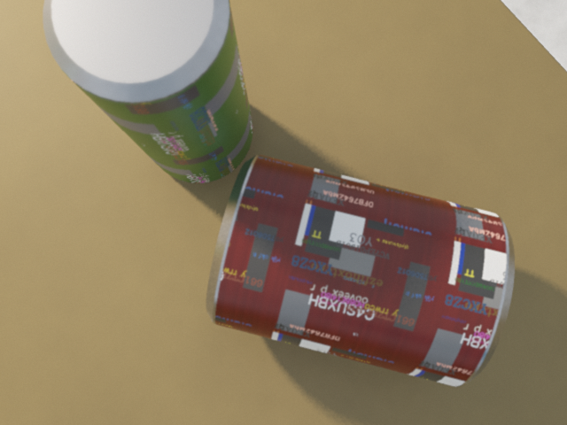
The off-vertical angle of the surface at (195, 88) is 0 deg.
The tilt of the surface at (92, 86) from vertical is 44 deg.
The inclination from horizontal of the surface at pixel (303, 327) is 49 deg.
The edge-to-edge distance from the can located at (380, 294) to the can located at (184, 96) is 0.9 cm.
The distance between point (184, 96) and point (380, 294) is 10.0 cm.
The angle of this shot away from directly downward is 7 deg.
